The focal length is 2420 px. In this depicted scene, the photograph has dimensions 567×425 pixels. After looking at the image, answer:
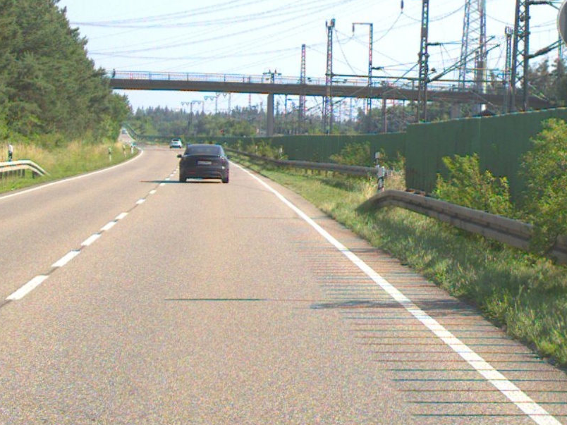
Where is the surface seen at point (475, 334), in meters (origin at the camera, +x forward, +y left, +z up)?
(19.27, -1.53, -0.96)

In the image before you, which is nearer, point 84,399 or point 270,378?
point 84,399

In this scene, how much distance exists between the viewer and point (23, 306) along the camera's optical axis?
21.8 meters

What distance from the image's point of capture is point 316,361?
1681 centimetres

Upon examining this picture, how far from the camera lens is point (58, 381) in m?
15.2

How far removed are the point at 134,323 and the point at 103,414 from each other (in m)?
6.60

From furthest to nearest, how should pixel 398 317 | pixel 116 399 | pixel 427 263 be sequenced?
pixel 427 263
pixel 398 317
pixel 116 399

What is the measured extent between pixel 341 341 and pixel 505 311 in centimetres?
337

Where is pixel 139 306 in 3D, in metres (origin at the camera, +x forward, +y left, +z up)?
(22.10, 1.32, -0.86)

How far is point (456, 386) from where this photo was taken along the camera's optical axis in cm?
1519

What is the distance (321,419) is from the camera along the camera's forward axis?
1342 cm

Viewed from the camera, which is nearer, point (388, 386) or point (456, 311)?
point (388, 386)

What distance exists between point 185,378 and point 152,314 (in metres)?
5.50

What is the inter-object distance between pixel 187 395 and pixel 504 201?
18179 millimetres

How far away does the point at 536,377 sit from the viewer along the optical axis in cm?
1588

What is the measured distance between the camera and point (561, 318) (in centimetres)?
1928

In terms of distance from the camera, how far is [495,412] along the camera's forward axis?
1382 centimetres

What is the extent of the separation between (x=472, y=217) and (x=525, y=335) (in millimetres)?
14708

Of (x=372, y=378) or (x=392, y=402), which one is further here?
(x=372, y=378)

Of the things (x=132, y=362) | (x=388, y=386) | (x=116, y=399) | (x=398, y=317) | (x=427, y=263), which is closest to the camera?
(x=116, y=399)

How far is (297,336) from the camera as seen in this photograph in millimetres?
18838

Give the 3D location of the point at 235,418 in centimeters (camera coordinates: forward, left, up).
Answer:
(1339, 27, -113)

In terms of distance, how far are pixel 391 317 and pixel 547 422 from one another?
7.37 meters
